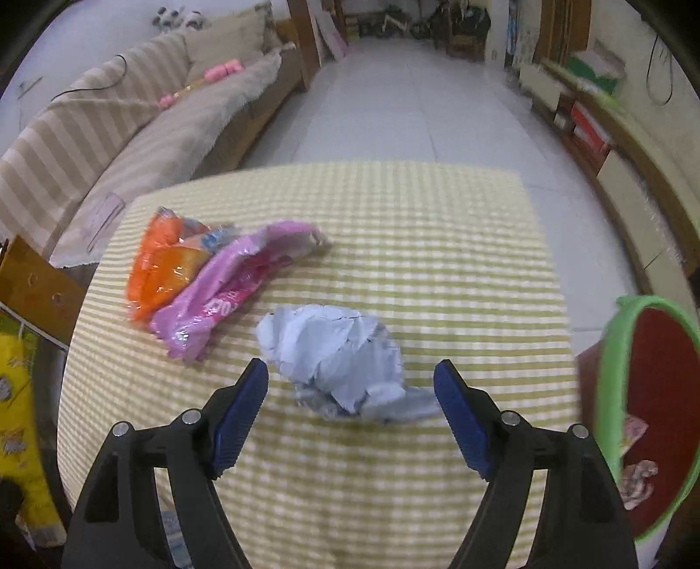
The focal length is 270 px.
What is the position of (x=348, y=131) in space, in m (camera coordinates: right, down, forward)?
(-0.009, -0.749, 1.072)

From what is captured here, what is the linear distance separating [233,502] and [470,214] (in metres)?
0.282

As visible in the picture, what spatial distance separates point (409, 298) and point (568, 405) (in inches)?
5.56

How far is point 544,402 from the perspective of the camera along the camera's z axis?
0.434 ft

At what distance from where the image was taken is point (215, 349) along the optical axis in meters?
0.175

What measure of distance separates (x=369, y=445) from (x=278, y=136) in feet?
4.489

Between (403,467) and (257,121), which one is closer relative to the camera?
(403,467)

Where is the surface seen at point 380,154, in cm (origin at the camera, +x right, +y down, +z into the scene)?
(12.1, -55.3, 95.5)

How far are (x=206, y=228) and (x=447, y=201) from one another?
0.213 m

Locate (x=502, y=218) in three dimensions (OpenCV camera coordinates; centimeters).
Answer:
(13.3, -6.7, 20.1)

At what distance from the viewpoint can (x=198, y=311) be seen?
0.538ft

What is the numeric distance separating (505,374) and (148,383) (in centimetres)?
26.6

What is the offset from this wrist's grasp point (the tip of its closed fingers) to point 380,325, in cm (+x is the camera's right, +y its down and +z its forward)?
(1.4, -2.2, 0.1)

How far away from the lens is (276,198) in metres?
0.236

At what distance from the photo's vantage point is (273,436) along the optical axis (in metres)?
0.145

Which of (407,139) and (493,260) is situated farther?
(407,139)

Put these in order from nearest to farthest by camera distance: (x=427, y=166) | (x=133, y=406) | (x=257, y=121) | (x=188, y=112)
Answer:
(x=133, y=406), (x=427, y=166), (x=188, y=112), (x=257, y=121)

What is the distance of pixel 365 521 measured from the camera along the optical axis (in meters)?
0.115

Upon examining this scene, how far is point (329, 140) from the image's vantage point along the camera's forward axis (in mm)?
1049

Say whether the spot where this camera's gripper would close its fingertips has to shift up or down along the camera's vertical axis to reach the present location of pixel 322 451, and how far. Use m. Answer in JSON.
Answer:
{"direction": "down", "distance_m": 0.055}

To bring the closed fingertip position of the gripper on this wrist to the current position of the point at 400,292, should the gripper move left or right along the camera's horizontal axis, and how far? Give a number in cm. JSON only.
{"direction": "right", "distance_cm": 3.3}

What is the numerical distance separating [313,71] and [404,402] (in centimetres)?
228.5

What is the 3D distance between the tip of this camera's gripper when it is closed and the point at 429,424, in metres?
0.060

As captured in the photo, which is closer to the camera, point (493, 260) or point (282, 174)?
point (493, 260)

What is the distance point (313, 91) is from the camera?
1.416 m

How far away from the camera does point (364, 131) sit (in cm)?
105.6

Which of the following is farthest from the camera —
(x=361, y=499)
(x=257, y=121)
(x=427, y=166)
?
(x=257, y=121)
